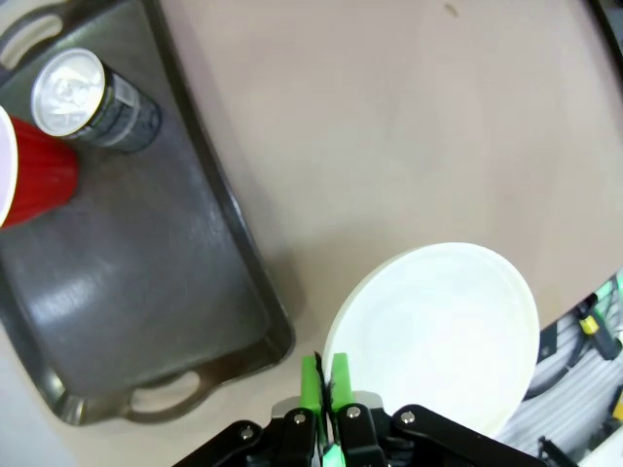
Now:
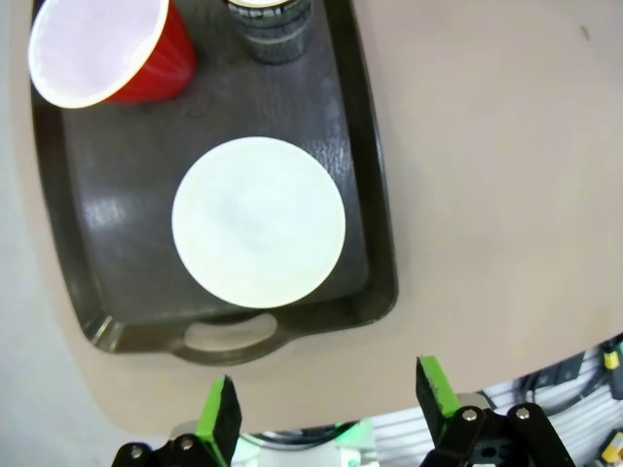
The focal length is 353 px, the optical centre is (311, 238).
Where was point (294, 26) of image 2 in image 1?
[119, 127]
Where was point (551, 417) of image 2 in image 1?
[542, 395]
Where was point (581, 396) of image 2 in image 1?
[568, 367]
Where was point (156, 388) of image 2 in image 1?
[127, 450]
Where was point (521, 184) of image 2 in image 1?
[403, 193]
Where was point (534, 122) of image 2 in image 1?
[404, 126]
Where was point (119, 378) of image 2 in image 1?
[96, 446]
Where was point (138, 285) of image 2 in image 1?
[84, 365]
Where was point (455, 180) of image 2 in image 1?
[328, 210]
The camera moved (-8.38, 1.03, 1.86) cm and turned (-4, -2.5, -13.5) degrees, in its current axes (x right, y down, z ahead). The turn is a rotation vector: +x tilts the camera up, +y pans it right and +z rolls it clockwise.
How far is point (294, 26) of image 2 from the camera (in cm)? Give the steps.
Same point in image 1: (119, 127)
Lens distortion: too large to triangulate
Depth ≈ 17.8 cm
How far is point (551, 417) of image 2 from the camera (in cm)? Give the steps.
Same point in image 1: (542, 395)
Lens distortion: too large to triangulate
Depth ≈ 51.2 cm
